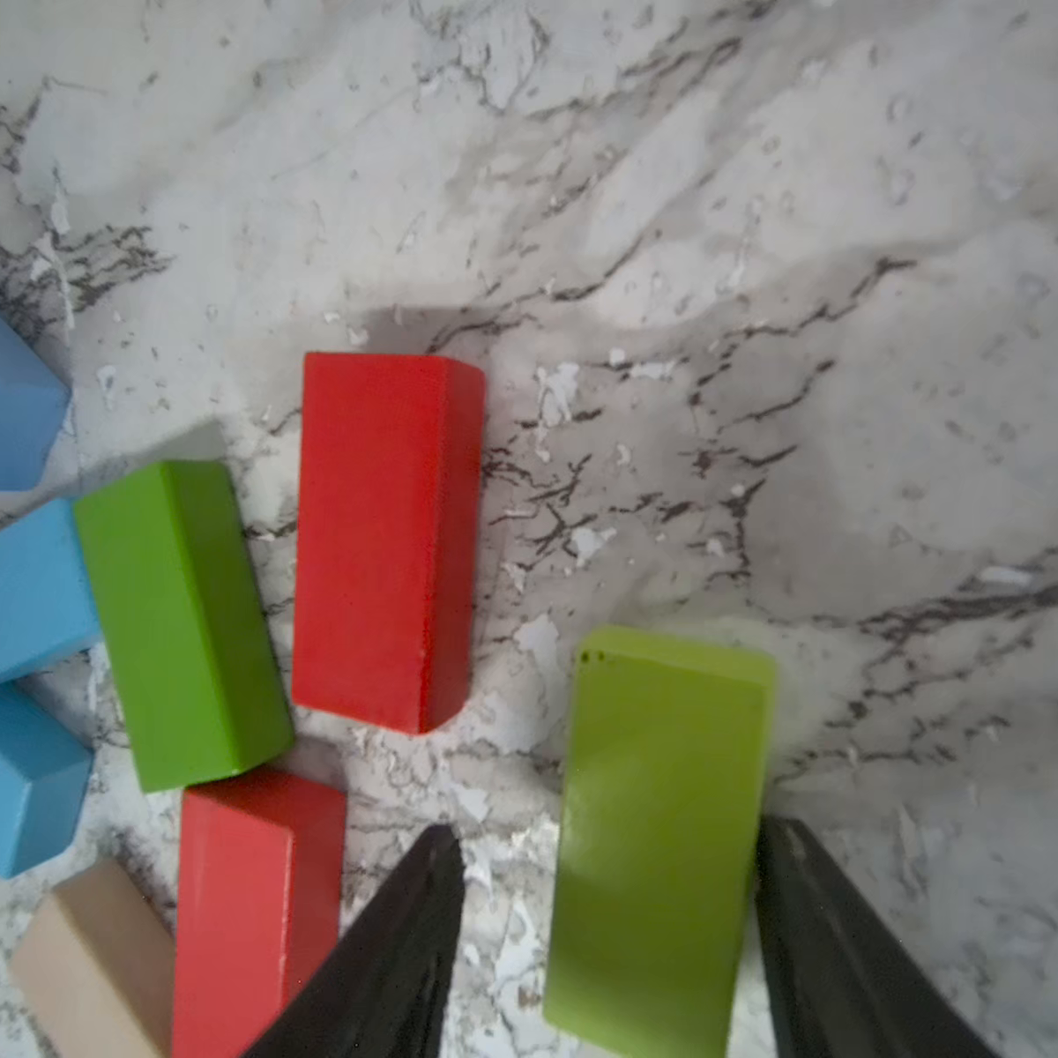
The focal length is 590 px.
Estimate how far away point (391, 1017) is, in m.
0.072
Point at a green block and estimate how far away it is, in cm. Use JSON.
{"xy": [671, 699], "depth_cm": 8.3}
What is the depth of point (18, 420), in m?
0.139
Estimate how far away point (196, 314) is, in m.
0.132
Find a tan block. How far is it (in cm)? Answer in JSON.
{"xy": [94, 953], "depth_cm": 13.4}
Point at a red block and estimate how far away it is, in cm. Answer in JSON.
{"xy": [394, 413], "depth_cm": 10.0}
